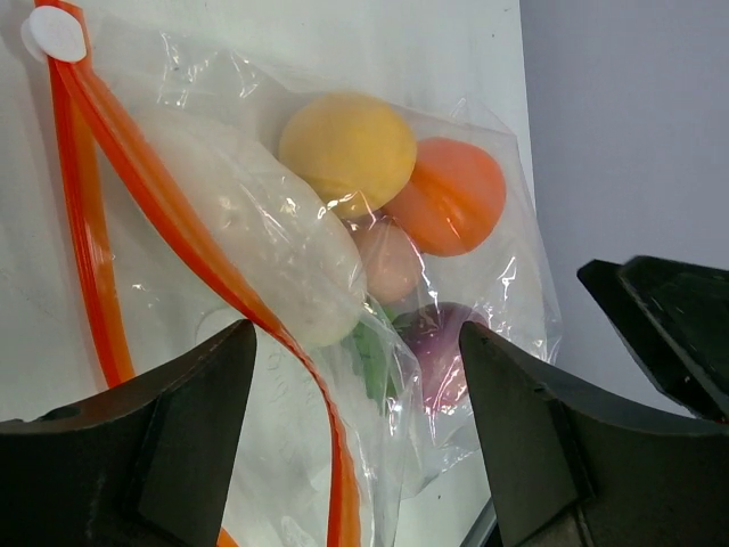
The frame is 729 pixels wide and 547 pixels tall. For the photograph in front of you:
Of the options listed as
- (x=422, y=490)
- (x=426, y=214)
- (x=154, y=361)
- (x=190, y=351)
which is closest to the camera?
(x=190, y=351)

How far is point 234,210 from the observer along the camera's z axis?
0.155m

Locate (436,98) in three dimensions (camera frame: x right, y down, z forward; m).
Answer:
(0.057, -0.144, 0.355)

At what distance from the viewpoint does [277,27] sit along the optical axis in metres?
0.226

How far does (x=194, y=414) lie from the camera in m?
0.096

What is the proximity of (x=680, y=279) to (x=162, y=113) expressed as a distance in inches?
7.90

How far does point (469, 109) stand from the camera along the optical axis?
40.2 cm

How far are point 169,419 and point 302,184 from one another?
11.9 cm

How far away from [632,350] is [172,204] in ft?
0.762

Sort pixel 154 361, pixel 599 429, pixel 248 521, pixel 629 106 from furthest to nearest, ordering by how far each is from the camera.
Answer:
pixel 629 106
pixel 248 521
pixel 154 361
pixel 599 429

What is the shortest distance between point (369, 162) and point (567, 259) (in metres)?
0.496

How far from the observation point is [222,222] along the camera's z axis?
0.153 metres

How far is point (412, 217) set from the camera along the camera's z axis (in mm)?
251

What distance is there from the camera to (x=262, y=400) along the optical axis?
21.8cm

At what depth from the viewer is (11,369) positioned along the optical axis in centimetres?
14.0

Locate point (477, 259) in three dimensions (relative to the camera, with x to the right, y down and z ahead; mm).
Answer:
(104, -17, 412)

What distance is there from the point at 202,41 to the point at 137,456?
0.182m

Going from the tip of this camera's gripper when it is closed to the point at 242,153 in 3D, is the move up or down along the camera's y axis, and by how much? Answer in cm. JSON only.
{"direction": "up", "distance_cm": 6.5}

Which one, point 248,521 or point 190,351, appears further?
point 248,521

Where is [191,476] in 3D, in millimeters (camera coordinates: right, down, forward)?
(-37, 43, 95)

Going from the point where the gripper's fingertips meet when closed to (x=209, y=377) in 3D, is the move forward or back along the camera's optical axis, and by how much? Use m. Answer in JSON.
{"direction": "back", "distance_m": 0.045}

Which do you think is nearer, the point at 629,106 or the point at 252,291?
the point at 252,291

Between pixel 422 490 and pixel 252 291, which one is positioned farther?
pixel 422 490

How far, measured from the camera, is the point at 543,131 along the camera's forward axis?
1.941ft

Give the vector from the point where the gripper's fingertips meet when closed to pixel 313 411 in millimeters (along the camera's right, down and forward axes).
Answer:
(-27, 55, 96)

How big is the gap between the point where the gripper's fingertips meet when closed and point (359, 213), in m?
0.086

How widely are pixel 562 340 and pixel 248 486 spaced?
1.841ft
